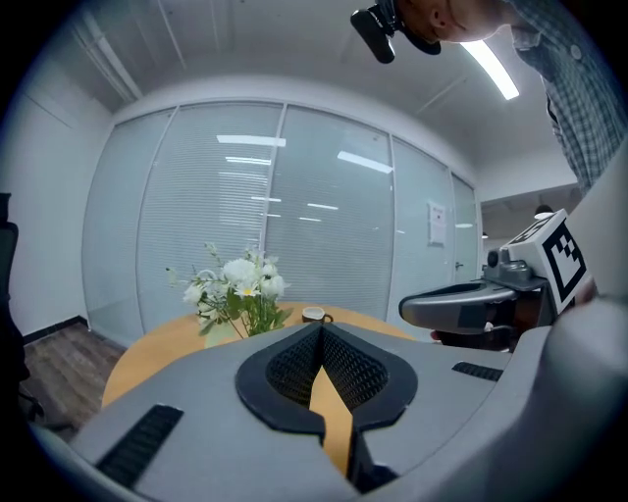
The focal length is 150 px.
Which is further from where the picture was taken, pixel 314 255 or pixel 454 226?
pixel 454 226

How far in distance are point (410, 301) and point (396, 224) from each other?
1307 millimetres

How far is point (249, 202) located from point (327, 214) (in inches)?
21.74

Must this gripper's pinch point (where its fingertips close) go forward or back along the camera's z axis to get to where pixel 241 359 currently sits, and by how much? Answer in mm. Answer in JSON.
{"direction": "back", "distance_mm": 53}

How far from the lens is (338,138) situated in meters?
1.09

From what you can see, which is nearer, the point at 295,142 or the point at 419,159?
the point at 295,142

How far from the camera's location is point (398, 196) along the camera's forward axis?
1.23m

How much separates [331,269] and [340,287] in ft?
0.55

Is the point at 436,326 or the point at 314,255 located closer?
the point at 436,326

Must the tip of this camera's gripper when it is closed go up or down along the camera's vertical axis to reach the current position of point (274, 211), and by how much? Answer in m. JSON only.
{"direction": "up", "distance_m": 0.319}

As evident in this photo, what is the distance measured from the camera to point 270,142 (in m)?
0.96

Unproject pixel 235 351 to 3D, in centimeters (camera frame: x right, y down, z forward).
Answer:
(-4.2, 5.3, 6.2)

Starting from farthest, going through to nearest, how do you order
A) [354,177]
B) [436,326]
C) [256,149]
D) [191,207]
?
[354,177]
[256,149]
[191,207]
[436,326]

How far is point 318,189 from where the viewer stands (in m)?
1.05

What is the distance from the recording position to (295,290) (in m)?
1.01

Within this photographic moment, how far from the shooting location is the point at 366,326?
1.958ft

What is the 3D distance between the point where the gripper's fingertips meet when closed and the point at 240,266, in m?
0.16

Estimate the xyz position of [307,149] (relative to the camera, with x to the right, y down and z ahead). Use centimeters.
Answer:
(-7.5, -78.8, 102.7)

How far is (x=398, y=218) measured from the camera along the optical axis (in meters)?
1.23

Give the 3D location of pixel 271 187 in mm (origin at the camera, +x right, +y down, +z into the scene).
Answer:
(-321, -438, 968)

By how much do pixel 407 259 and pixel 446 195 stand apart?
1115mm

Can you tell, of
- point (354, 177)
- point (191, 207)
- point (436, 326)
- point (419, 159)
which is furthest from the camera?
point (419, 159)

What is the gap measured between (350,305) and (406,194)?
45.55 inches

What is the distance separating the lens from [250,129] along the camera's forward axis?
0.92 metres

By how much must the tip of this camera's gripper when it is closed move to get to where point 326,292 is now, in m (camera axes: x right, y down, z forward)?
(0.059, 0.261, 0.952)

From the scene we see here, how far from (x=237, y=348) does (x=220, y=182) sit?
1158mm

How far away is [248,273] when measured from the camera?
0.20 m
